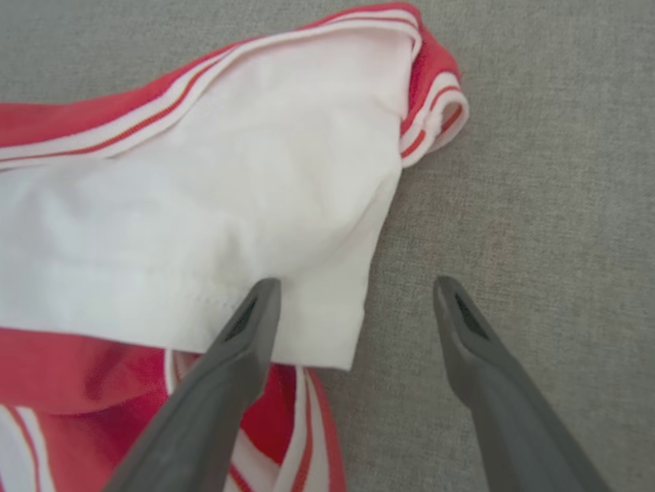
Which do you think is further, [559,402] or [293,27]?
[293,27]

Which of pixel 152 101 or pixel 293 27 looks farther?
pixel 293 27

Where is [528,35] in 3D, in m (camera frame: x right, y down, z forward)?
(0.074, -0.078, 0.134)

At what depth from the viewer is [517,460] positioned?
58 mm

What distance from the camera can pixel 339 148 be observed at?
0.376ft

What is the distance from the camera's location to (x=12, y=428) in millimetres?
119

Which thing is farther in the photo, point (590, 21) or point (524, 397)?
point (590, 21)

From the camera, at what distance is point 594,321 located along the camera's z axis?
4.11 inches

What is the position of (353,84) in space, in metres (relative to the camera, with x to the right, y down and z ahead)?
(0.008, -0.052, 0.124)

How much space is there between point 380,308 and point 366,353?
1.5cm

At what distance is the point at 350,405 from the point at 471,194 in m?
0.077

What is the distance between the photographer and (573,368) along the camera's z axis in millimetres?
103

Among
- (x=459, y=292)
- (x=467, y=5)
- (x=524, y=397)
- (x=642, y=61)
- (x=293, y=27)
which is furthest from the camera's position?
(x=293, y=27)

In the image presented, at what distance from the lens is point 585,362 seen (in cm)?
10.3

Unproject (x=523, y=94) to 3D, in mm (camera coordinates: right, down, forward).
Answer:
(68, -53, 128)

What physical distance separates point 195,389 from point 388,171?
0.073 meters

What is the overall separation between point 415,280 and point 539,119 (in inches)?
2.73

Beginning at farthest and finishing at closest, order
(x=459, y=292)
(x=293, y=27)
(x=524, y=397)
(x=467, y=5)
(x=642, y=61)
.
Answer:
(x=293, y=27) → (x=467, y=5) → (x=642, y=61) → (x=459, y=292) → (x=524, y=397)

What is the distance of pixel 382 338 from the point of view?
120 mm

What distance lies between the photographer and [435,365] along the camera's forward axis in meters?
0.114

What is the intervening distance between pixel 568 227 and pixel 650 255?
0.080 feet

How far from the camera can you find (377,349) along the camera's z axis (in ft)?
0.393

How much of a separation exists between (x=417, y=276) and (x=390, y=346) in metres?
0.023
